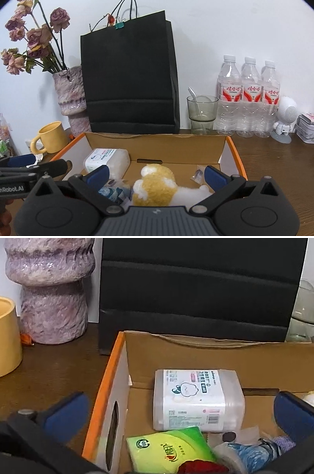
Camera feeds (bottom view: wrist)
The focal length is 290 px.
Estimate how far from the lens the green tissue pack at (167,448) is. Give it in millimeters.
223
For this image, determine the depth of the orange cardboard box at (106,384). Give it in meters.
0.212
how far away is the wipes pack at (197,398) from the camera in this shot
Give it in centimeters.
25.3
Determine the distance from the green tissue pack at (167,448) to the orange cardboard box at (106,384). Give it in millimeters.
72
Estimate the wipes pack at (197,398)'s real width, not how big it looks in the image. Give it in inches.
3.3
